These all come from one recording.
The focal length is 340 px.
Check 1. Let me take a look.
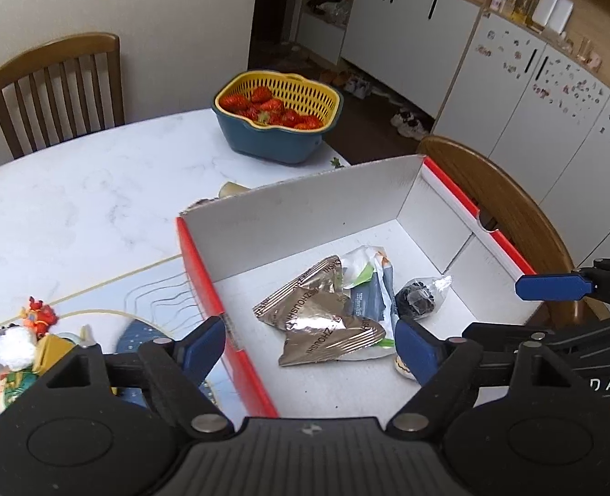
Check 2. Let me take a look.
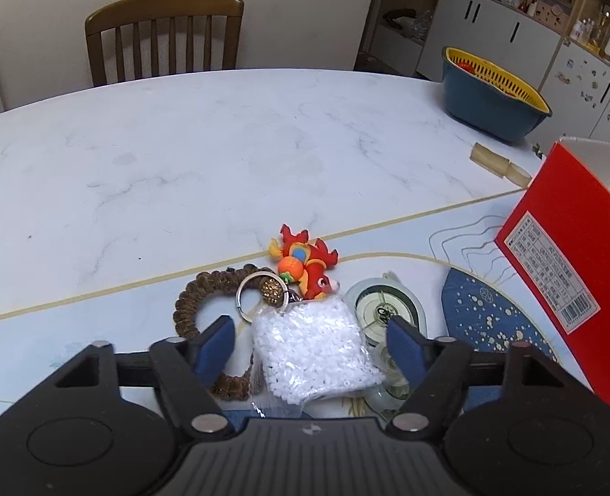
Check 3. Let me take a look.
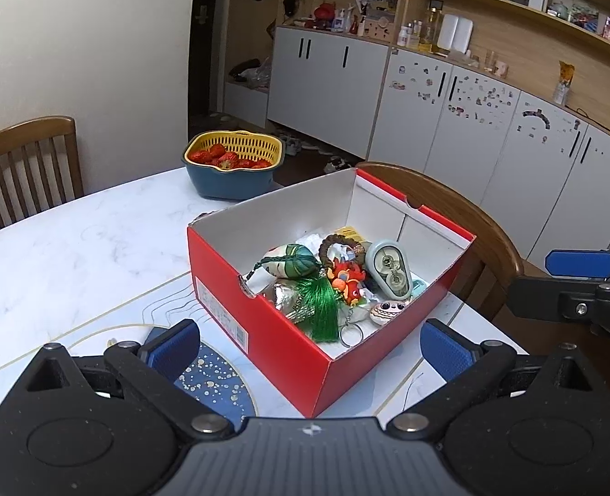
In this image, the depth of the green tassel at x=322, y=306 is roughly 369 millimeters.
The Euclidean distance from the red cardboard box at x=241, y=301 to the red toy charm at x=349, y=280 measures 131 millimeters.
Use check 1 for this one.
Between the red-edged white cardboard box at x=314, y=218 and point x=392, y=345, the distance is 153 millimeters.
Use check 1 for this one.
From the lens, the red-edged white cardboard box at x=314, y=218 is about 362 millimeters away.
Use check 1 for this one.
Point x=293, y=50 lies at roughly 2623 millimeters from the camera.
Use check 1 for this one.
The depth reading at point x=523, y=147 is 1525 millimeters.
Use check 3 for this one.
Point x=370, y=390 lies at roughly 342 millimeters from the camera.
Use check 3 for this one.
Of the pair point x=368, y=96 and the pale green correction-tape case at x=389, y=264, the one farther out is point x=368, y=96.
